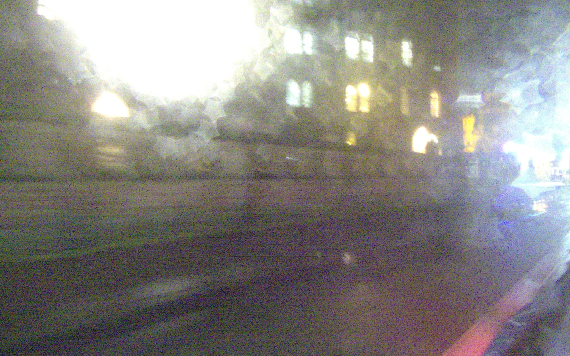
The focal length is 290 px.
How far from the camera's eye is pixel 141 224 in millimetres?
5469

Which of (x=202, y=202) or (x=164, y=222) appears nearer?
(x=164, y=222)

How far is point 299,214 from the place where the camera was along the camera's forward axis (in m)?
8.01

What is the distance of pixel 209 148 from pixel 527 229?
900 centimetres

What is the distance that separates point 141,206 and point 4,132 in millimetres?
2190

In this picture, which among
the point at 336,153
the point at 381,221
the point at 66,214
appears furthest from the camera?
the point at 336,153

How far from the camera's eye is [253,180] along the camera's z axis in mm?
7022

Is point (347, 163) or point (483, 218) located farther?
point (483, 218)

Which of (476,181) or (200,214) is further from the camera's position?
(476,181)

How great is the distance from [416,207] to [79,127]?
11.1 meters

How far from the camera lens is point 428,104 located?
25.0 metres

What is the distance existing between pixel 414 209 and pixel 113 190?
10047 millimetres

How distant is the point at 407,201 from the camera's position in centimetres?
1195

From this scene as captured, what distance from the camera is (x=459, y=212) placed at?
10655 mm

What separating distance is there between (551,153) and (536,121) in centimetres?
1373

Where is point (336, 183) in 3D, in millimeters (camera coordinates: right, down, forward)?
(1682, 261, 8997)

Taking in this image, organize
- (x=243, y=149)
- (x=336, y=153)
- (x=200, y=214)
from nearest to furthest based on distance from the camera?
(x=200, y=214)
(x=243, y=149)
(x=336, y=153)

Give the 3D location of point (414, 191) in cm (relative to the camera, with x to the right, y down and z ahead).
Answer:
(564, 70, 1244)

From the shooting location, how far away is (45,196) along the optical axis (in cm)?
450

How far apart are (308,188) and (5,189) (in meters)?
6.25

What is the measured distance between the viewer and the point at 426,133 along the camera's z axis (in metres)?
25.0

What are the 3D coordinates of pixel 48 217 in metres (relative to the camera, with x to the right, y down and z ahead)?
(-3.56, 0.63, 4.52)

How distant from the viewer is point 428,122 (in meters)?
25.0
